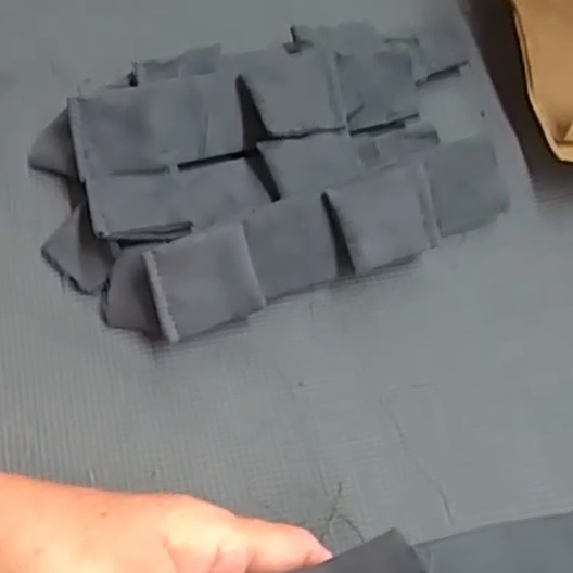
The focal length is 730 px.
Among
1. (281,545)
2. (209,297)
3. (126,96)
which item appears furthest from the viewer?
(126,96)

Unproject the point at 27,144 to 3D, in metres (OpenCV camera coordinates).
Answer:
(-0.150, -0.083, 0.414)

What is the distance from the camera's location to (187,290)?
1.140 feet

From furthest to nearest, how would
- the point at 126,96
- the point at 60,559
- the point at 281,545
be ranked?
the point at 126,96 > the point at 281,545 > the point at 60,559

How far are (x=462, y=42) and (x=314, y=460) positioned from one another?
0.277 meters

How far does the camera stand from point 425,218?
1.260 feet

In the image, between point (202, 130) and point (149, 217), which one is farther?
point (202, 130)

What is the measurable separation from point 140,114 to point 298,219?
0.350ft

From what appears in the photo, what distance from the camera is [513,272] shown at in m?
0.397

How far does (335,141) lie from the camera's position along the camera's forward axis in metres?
0.422

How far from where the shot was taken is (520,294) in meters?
0.391

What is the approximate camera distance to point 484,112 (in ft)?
1.495

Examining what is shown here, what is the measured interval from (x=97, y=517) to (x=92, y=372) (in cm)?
18.3

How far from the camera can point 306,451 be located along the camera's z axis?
0.349 metres

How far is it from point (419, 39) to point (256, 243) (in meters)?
0.186

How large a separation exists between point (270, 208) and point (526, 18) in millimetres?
211

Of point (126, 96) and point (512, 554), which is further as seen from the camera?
point (126, 96)

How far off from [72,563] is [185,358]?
192 mm

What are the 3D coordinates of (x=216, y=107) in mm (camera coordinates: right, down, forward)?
(-40, -99, 412)

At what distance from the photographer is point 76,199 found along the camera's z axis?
1.287 feet

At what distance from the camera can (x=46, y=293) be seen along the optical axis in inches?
14.77

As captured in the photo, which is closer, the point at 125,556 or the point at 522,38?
the point at 125,556

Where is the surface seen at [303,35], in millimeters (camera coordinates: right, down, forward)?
(8, -146, 439)
